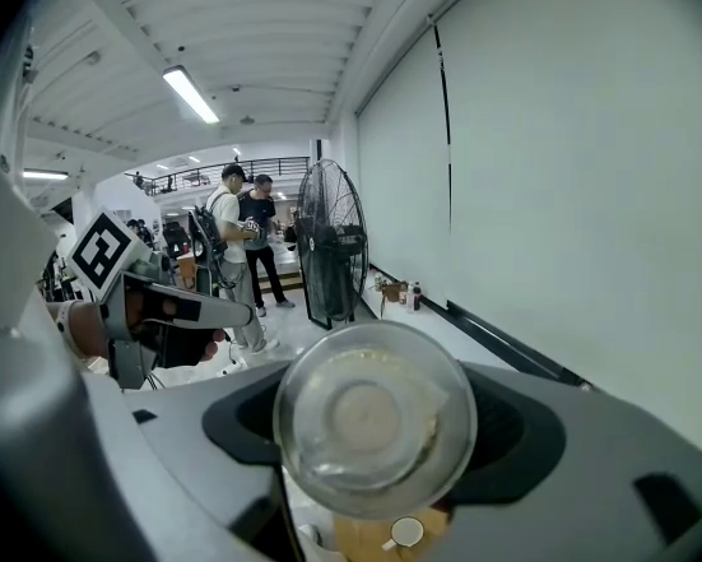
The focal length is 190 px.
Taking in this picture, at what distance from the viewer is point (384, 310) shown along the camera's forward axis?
172.3cm

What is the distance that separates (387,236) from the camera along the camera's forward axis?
189.0 centimetres

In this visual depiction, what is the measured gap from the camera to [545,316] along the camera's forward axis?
0.54m

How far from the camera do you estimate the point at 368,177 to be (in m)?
2.14

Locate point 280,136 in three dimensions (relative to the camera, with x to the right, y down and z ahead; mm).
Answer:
(-1304, -2510, 2859)

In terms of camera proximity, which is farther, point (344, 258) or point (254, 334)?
point (254, 334)

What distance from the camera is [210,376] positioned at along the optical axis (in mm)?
1417

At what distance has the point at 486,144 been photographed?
25.74 inches

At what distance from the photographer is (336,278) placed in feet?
3.31

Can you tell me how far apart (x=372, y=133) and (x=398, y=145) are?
69.8cm

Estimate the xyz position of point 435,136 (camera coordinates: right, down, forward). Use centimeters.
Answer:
(51.4, -91.8, 96.8)

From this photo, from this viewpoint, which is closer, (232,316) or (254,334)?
(232,316)

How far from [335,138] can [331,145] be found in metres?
0.35

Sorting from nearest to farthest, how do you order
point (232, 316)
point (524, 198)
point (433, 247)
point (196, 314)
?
point (196, 314) → point (232, 316) → point (524, 198) → point (433, 247)

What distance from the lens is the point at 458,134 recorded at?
795 millimetres

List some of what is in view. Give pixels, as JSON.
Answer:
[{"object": "small container", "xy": [373, 421]}, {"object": "white cup", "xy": [405, 532]}]

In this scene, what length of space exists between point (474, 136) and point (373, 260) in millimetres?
1790

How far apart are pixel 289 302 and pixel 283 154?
18.345 ft
